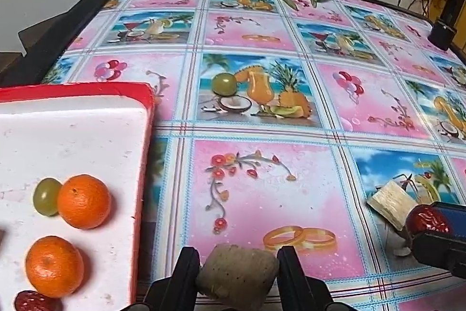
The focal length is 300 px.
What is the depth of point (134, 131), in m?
0.25
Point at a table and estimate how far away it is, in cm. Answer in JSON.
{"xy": [347, 114], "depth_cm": 30.1}
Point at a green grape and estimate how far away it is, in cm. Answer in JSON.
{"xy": [47, 195], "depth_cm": 17.0}
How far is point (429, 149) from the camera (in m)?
0.29
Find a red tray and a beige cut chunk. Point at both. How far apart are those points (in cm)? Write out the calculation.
Red tray: pixel (12, 95), depth ≈ 22.3 cm
Beige cut chunk: pixel (237, 279), depth ≈ 10.4 cm
Gap across the image ≈ 25.5 cm
Depth gap = 22.3 - 10.4 = 11.9 cm
Total distance = √(gap across the image² + depth gap²) = √(25.5² + 11.9²) = 28.1 cm
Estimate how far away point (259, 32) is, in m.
0.40
